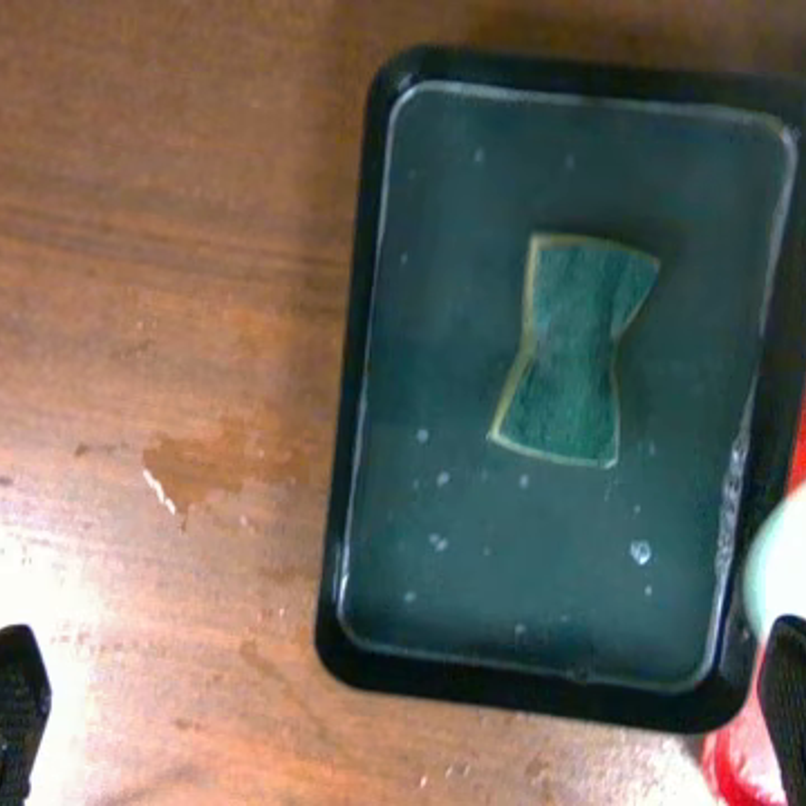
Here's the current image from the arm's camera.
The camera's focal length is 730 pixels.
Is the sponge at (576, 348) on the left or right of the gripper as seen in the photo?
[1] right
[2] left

1

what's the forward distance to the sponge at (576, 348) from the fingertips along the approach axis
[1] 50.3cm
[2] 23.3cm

2

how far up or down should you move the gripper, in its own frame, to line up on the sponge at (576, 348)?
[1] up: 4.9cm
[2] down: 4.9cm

2

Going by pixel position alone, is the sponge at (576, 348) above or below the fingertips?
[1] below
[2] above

2

